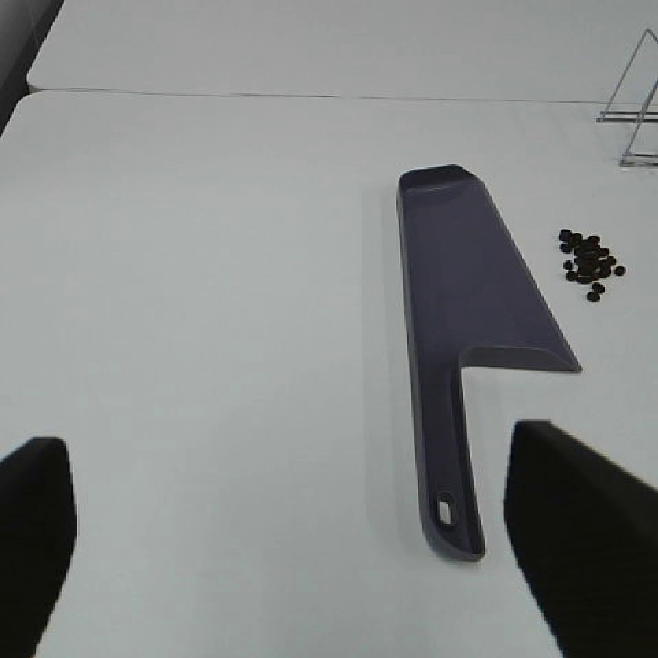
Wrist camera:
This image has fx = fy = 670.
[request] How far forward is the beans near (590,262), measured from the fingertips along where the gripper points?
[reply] 14.3in
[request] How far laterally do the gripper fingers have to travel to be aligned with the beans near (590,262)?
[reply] Right 8.9in
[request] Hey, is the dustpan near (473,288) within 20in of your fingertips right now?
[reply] Yep
